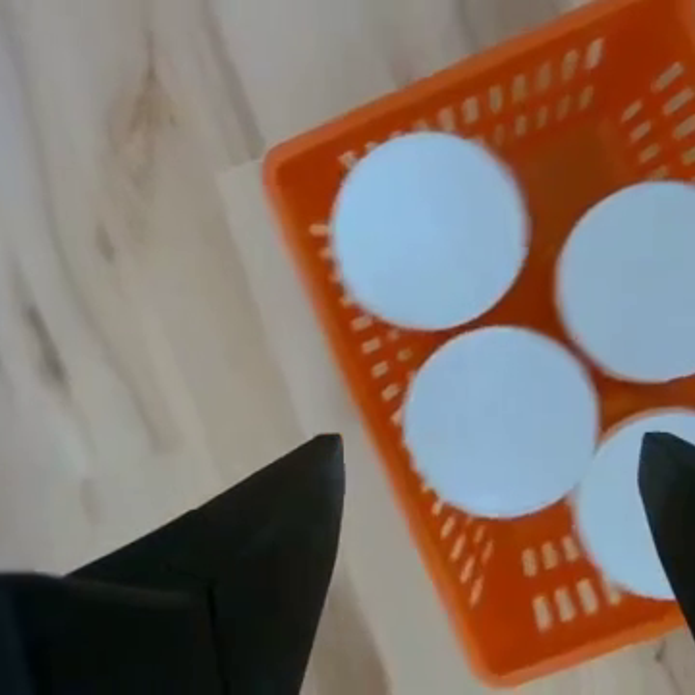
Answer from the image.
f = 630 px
For the fingers to line up with the basket at (601, 80), the hand should shift 3.5 centimetres to the right.
The gripper's vertical error to the basket at (601, 80), expressed in its own frame, is 6.8 centimetres up.
The basket at (601, 80) lies ahead of the gripper tips, along the gripper axis, by 9.4 centimetres.
